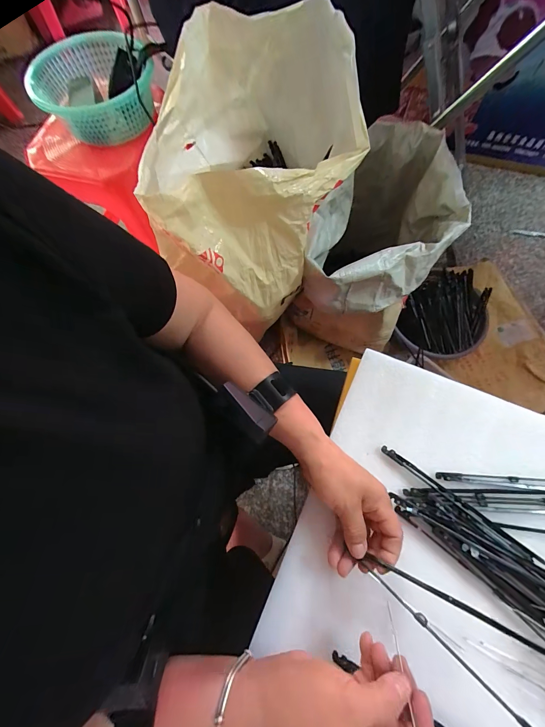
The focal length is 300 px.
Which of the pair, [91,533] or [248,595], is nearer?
[91,533]

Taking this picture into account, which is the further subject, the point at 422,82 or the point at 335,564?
the point at 422,82

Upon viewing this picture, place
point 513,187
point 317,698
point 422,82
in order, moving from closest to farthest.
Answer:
1. point 317,698
2. point 422,82
3. point 513,187

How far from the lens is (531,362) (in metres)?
0.88

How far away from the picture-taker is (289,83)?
0.54m

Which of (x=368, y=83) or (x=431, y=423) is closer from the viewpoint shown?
(x=431, y=423)

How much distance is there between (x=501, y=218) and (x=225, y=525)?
1348 mm

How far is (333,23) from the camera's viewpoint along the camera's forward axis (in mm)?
439

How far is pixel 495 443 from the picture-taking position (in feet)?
1.17

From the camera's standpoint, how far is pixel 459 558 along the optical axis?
0.32m

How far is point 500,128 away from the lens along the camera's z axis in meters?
1.03

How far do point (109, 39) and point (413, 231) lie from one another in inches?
29.79

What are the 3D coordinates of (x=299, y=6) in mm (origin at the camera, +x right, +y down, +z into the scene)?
(40, -519, 429)

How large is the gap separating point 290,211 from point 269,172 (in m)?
0.06

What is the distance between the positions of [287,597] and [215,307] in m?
0.34

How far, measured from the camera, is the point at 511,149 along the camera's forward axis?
3.539 ft

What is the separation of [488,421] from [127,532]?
1.512 ft

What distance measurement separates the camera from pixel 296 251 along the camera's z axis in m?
0.48

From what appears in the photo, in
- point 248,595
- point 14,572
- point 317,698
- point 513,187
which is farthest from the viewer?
point 513,187

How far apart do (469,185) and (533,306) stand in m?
0.53

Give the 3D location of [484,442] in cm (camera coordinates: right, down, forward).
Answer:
(25.7, 9.6, 35.7)

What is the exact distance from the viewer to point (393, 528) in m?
0.29

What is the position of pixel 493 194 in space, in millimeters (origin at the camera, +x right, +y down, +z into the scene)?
(825, -630, 1103)
